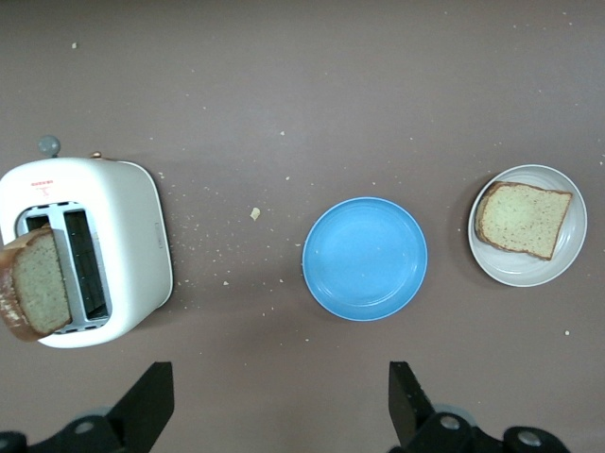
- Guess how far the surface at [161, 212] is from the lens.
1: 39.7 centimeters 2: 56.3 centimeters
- 2
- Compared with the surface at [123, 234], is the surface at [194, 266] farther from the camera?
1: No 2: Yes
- 2
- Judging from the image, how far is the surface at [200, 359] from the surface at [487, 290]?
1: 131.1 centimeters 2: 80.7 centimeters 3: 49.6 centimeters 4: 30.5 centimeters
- 3
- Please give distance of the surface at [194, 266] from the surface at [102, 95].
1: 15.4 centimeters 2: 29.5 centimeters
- 2
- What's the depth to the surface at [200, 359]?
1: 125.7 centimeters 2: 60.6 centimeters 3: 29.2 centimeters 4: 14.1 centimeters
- 2
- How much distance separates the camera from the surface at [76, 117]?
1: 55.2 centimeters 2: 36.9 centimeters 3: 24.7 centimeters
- 1
